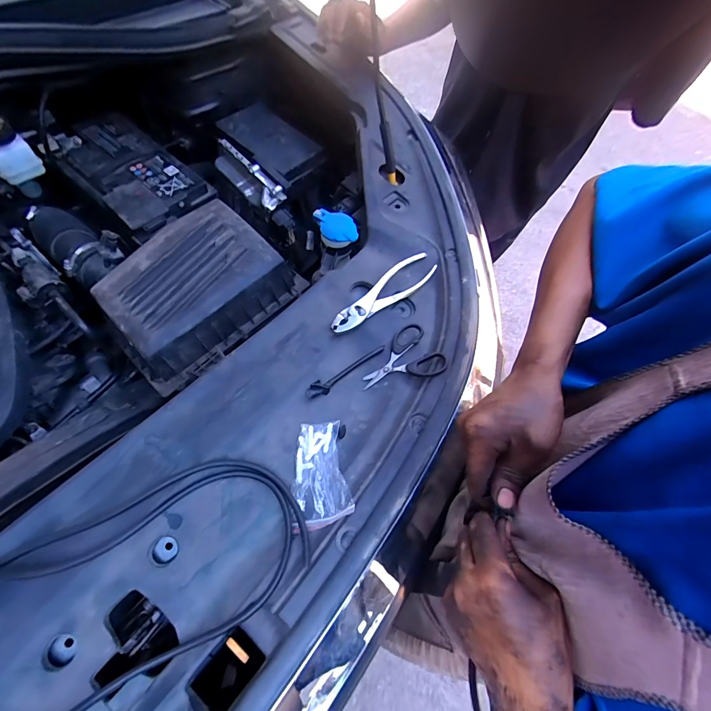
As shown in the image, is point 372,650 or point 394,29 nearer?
point 372,650

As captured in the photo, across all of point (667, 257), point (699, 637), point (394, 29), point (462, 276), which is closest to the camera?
point (699, 637)

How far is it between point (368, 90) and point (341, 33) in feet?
0.33

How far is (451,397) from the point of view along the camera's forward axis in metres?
0.44

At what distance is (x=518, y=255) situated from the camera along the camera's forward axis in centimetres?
187.5

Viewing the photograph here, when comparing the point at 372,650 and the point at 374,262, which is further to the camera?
the point at 374,262

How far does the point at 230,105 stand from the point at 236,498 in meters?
0.76

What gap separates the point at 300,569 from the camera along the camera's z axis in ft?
1.15

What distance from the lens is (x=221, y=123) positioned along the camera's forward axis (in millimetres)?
715

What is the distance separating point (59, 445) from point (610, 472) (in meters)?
0.62

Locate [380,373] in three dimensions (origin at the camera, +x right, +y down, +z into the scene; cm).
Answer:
(3.2, 2.4, 46.6)

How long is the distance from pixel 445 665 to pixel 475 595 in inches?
8.52

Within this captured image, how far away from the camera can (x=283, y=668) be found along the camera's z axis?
306 mm

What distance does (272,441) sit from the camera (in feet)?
1.37

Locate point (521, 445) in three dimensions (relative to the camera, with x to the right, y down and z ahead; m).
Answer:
(0.133, 0.072, 0.286)

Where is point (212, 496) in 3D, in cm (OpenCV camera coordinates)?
(-15.4, 15.1, 38.2)

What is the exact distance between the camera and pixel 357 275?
0.54 metres

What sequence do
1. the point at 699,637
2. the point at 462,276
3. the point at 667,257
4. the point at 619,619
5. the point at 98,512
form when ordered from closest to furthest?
1. the point at 699,637
2. the point at 619,619
3. the point at 667,257
4. the point at 98,512
5. the point at 462,276

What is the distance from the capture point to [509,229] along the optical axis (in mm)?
933

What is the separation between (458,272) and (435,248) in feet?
0.19

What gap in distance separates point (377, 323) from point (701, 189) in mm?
333

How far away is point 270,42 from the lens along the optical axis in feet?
2.18

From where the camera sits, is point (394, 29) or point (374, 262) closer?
point (374, 262)
